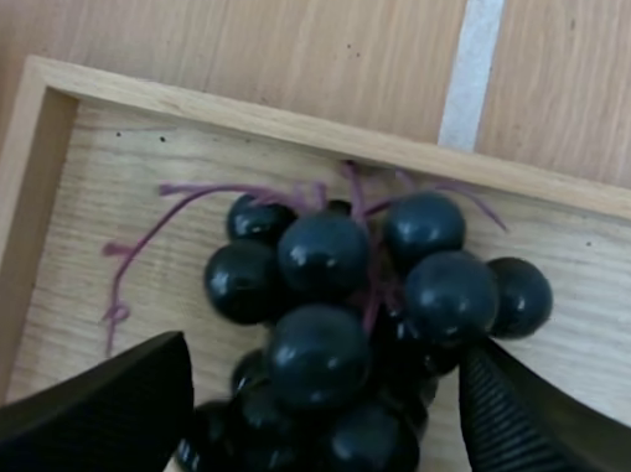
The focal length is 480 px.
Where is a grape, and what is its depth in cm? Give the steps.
Location: (350, 320)
Opposite edges: (312, 305), (324, 409)
Apparent size = √((324 - 312)² + (409 - 305)²) = 105 px
True size ≈ 1.9 cm
Distance = focal length × true size / apparent size = 480 × 1.9 / 105 = 8.7 cm
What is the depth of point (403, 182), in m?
0.147
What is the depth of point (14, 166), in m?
0.141
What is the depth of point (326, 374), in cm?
8.7
